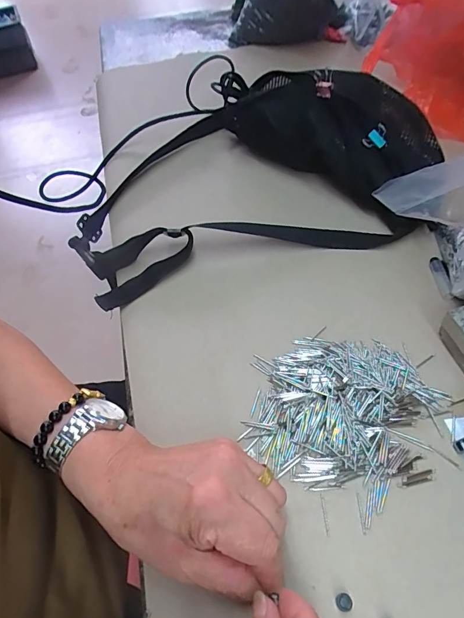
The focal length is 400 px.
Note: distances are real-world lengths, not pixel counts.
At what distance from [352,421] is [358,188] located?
0.804 feet

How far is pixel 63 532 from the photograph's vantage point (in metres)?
0.279

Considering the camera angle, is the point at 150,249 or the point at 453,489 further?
the point at 150,249

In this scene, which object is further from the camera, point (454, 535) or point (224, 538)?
point (454, 535)

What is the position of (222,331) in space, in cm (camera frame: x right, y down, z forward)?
(-0.9, 2.1, 35.7)

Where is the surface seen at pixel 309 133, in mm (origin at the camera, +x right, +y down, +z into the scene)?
(83, -189, 427)

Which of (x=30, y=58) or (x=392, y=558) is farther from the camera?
(x=30, y=58)

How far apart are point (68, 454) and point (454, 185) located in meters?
0.307

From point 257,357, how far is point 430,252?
0.686 feet

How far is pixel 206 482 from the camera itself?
0.205 m

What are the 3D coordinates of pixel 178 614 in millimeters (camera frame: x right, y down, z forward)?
(-32, 182, 236)

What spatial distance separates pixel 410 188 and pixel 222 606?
0.293m

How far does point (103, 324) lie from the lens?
1470mm

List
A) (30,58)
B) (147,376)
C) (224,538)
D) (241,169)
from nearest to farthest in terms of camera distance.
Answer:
(224,538)
(147,376)
(241,169)
(30,58)

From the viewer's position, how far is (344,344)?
33.1 centimetres

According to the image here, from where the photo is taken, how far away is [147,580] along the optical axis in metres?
0.244

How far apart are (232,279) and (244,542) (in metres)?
0.244

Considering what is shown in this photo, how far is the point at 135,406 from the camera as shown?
1.035 feet

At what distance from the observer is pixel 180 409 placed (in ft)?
1.033

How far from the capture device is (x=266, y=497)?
226mm

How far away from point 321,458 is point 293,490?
0.030 m

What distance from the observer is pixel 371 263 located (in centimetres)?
39.6

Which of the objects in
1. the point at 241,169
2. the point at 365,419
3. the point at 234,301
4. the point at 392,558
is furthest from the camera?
the point at 241,169
